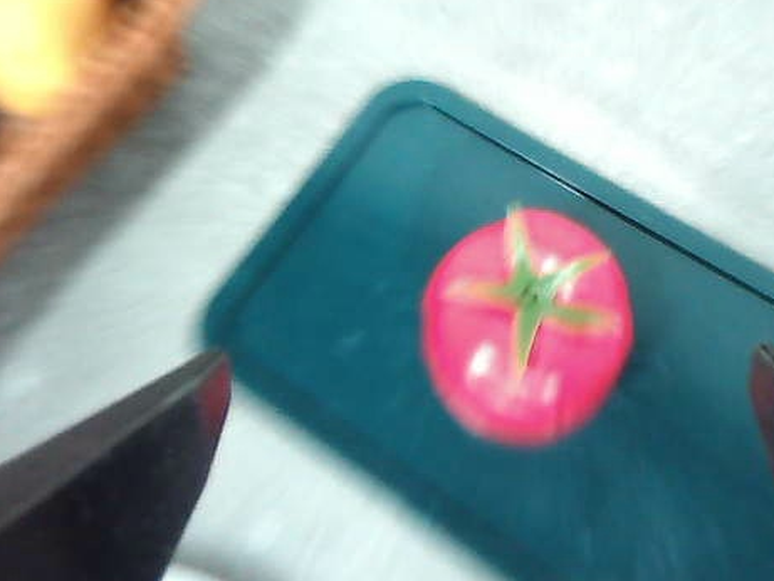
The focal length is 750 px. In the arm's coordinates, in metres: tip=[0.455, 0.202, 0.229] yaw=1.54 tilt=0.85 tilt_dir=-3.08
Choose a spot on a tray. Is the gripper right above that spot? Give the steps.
Tray: pixel (657, 501)
Spot straight below the gripper: (536, 493)
Error right in the image ≈ 0.045 m
Error up in the image ≈ -0.002 m
Image right, in the arm's axes = (cos(yaw), sin(yaw)) = (cos(1.54), sin(1.54)) = (0.031, 1.000)
Image up, in the arm's axes = (-sin(yaw), cos(yaw)) = (-1.000, 0.031)
Move = error right · image right + error up · image up = 0.045 · (0.031, 1.000) + (-0.002) · (-1.000, 0.031) = (0.003, 0.045) m
Goal = tip + move = (0.455, 0.202) + (0.003, 0.045) = (0.458, 0.247) m
Distance to move = √(0.003² + 0.045²) = 0.045 m
Lined up (within 0.02 m)? 0.045 ≥ 0.02, so no
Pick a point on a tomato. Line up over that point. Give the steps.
Tomato: pixel (528, 333)
Spot straight below the gripper: (536, 493)
Error right in the image ≈ 0.001 m
Error up in the image ≈ 0.042 m
Image right, in the arm's axes = (cos(yaw), sin(yaw)) = (cos(1.54), sin(1.54)) = (0.031, 1.000)
Image up, in the arm's axes = (-sin(yaw), cos(yaw)) = (-1.000, 0.031)
Move = error right · image right + error up · image up = 0.001 · (0.031, 1.000) + 0.042 · (-1.000, 0.031) = (-0.042, 0.002) m
Goal = tip + move = (0.455, 0.202) + (-0.042, 0.002) = (0.413, 0.204) m
Distance to move = √((-0.042)² + 0.002²) = 0.042 m
Lined up before moving (within 0.02 m)? 0.042 ≥ 0.02, so no
